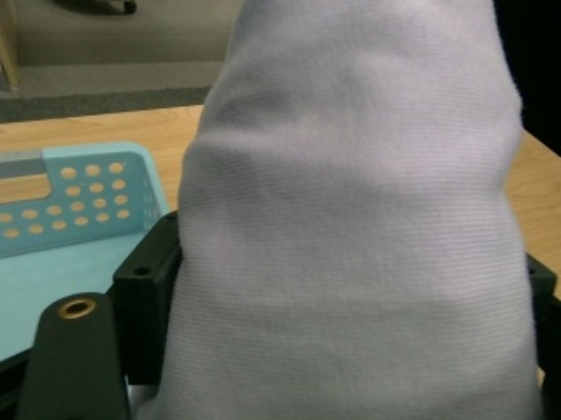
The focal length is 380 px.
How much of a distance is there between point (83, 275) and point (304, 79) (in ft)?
0.89

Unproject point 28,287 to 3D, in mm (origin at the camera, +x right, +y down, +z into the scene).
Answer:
(-176, 54, 260)

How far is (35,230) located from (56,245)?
21 mm

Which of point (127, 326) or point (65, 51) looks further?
point (65, 51)

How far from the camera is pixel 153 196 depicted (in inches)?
9.53

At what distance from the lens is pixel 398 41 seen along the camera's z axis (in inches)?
2.12

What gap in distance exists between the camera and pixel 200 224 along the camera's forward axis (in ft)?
0.22

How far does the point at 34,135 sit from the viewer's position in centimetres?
35.8

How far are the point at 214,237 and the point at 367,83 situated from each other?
0.03 m

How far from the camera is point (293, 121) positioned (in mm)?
58

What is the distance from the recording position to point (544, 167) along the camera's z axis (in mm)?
522

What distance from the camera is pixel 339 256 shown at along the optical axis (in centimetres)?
5.6

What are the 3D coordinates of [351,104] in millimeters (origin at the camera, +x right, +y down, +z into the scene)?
(10, -15, 55)

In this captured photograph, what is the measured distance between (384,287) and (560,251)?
0.46 meters

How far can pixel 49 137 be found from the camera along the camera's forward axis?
1.185 ft

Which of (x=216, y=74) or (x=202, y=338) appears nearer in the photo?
(x=202, y=338)

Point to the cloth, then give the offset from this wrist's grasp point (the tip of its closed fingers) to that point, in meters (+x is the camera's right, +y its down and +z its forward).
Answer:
[360, 217], offset (0.003, -0.005, -0.059)

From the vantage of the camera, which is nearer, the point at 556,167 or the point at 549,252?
the point at 549,252
